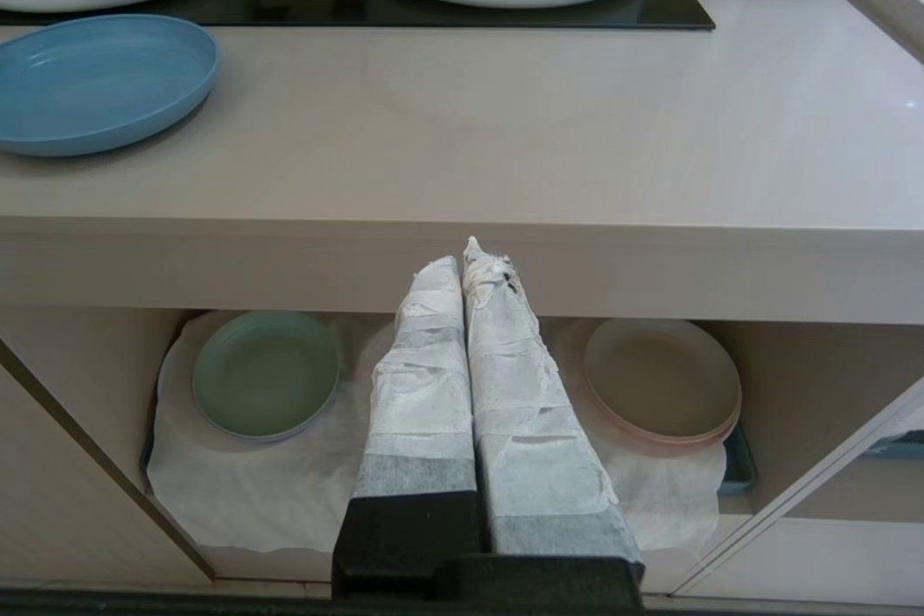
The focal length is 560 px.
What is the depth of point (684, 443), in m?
0.654
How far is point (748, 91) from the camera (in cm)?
42.5
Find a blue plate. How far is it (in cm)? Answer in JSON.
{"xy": [98, 80], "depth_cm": 44.2}
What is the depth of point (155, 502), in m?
0.734
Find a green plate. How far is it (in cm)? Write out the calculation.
Pixel: (265, 368)
Endpoints: (192, 376), (338, 376)
Apparent size = 338 - 192 = 146 px
Physical size ≈ 19.0 cm
Depth = focal length * physical size / apparent size = 560 * 19.0 / 146 = 72.9 cm
